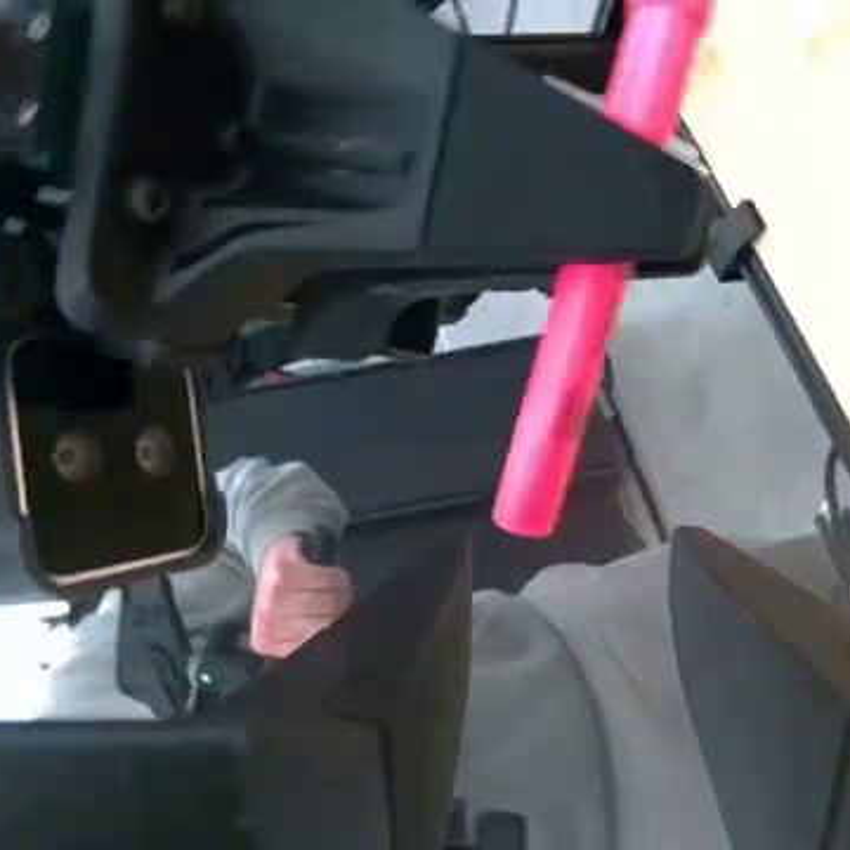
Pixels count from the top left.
The pink marker seen at (534, 452) has a depth from the camera of 11 cm.
To line up on the pink marker seen at (534, 452), the camera view shows the gripper should go up.
